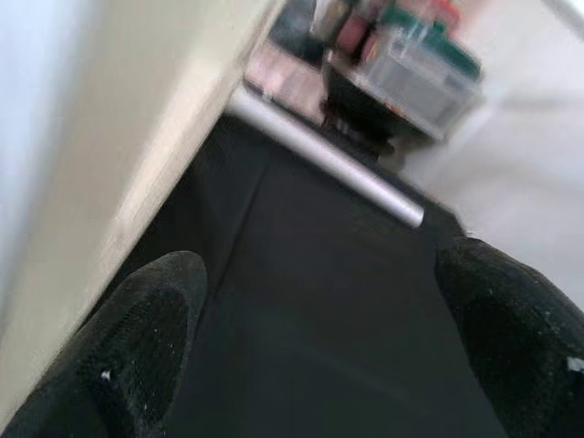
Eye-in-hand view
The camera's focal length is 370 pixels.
Compute the norm of the vector from the surface at (448, 89) to the surface at (429, 150). Give it in mm. Roughly is fine. Number only. 155
Compute the norm of the vector from the surface at (288, 338) to the surface at (457, 59). Give it in mm. Roughly is fine. Number only. 892
Compute the norm of the vector from the surface at (472, 254) to the surface at (186, 304). Give it in mm. Roughly is fine. Number only. 67
